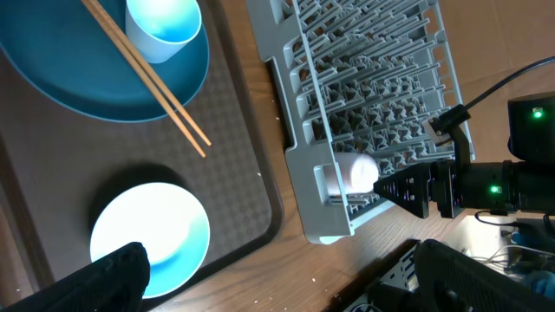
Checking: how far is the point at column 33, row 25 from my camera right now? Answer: Approximately 29.4 centimetres
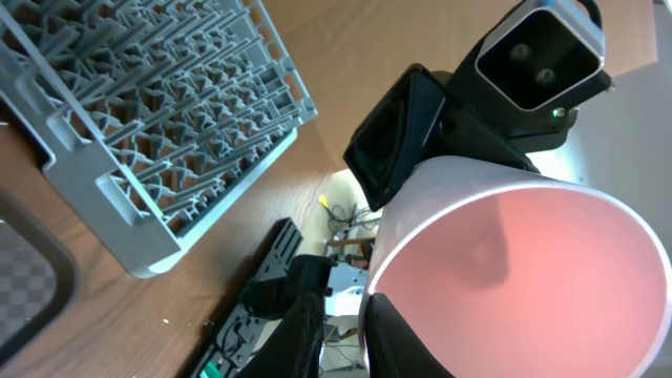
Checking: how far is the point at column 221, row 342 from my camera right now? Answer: Approximately 47.3 centimetres
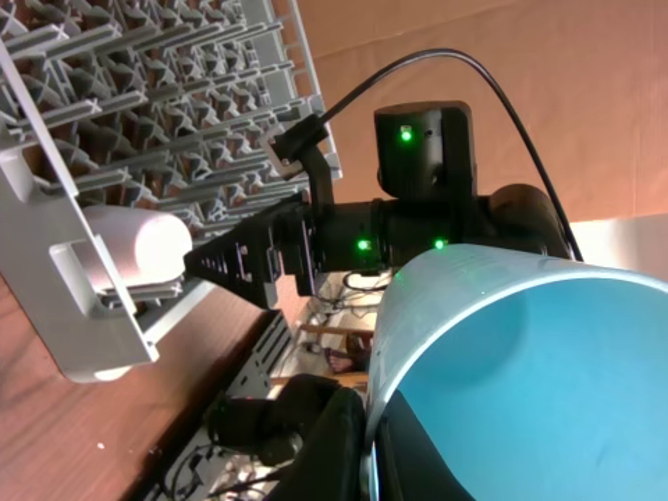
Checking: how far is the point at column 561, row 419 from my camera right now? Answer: Approximately 12.5 centimetres
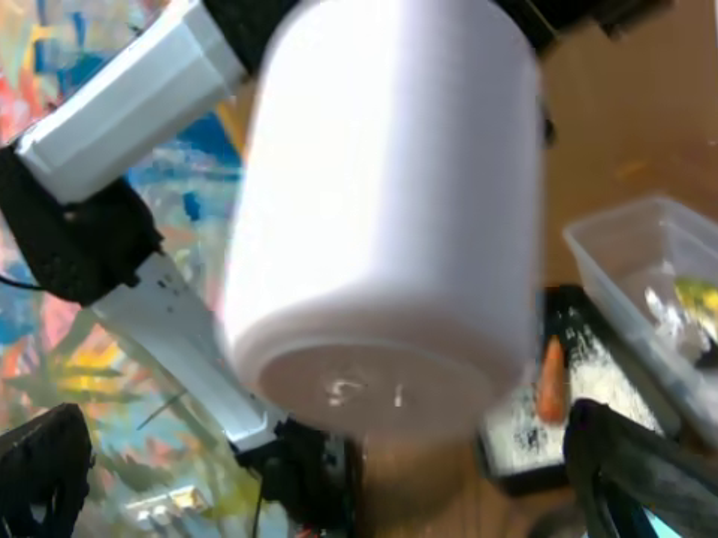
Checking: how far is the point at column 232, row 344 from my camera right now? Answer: Approximately 8.3 centimetres
